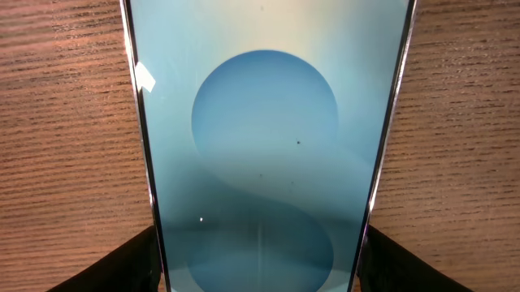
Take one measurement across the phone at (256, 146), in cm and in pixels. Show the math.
True size ≈ 7.2 cm
Opposite edges: (143, 146), (384, 146)
Apparent size = 384 - 143 = 241 px
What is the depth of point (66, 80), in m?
0.077
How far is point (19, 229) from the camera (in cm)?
9.7
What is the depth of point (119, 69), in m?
0.077
